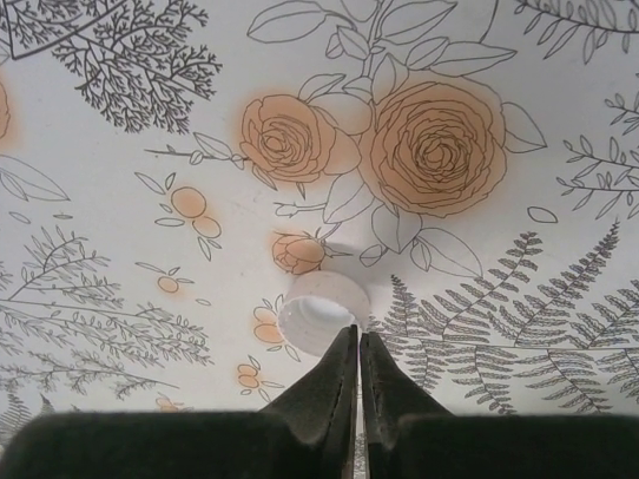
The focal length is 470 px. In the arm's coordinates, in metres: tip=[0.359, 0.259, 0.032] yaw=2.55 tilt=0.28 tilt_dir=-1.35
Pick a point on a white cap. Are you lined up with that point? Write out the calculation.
White cap: pixel (317, 306)
Where the gripper would land: (369, 302)
Gap right in the picture ~ -0.019 m
Gap up in the picture ~ -0.004 m
Picture right, in the arm's axes = (cos(yaw), sin(yaw)) = (cos(2.55), sin(2.55)) = (-0.830, 0.558)
Picture up, in the arm's axes = (-sin(yaw), cos(yaw)) = (-0.558, -0.830)
Move = gap right * picture right + gap up * picture up = -0.019 * (-0.830, 0.558) + (-0.004) * (-0.558, -0.830) = (0.018, -0.007) m
Goal = tip + move = (0.359, 0.259) + (0.018, -0.007) = (0.377, 0.252) m
Length of the move = sqrt(0.018**2 + (-0.007)**2) = 0.019 m
Lined up (within 0.02 m)? 0.019 < 0.02, so yes
